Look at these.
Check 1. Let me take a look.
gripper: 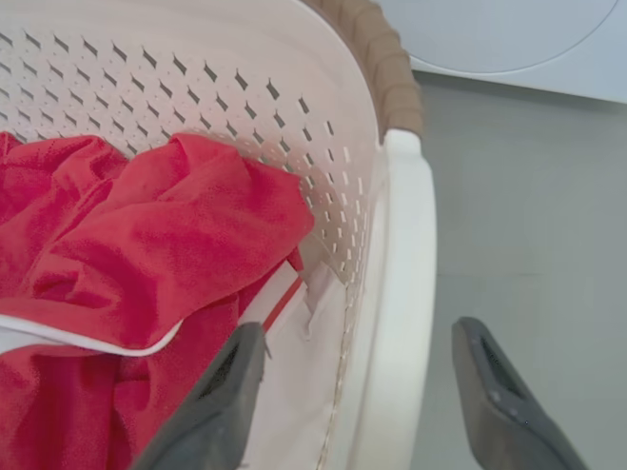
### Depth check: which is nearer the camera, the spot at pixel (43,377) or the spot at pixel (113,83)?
the spot at pixel (43,377)

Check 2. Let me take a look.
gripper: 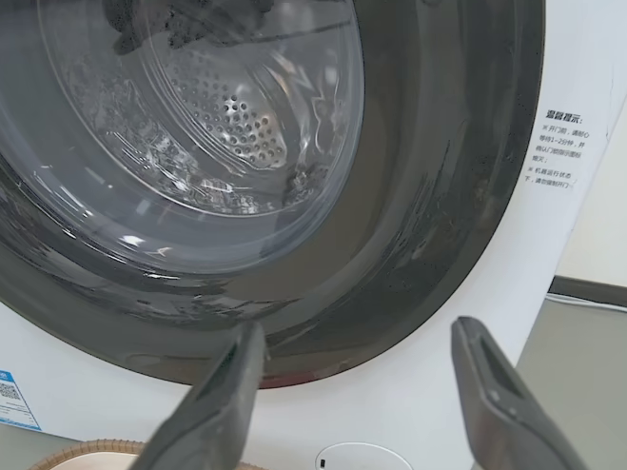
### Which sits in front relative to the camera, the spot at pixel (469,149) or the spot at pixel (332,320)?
the spot at pixel (469,149)

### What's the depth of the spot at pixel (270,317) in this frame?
40.2 cm

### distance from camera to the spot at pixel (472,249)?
31.5 cm

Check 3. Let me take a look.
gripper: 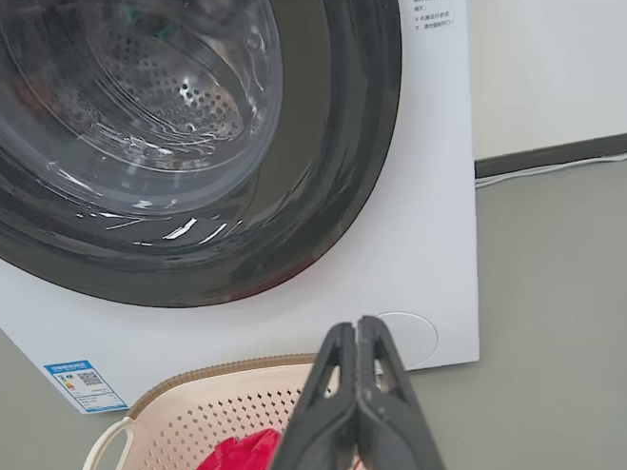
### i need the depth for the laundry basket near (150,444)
57.2 cm

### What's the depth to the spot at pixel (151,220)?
52.8 cm

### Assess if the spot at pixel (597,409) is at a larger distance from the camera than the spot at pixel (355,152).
yes

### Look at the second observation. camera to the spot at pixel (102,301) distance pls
43.4 cm

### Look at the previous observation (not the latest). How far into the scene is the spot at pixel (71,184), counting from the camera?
43.4 cm

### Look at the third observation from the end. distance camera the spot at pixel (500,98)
27.2 cm

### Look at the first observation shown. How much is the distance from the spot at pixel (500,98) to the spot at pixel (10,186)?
26.8 cm

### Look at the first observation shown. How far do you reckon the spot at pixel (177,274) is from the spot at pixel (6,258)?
10.9 cm

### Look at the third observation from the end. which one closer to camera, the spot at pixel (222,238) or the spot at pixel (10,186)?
the spot at pixel (222,238)

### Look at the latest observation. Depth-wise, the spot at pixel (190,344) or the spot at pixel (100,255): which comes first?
the spot at pixel (100,255)

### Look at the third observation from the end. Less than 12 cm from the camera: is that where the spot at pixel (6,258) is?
no

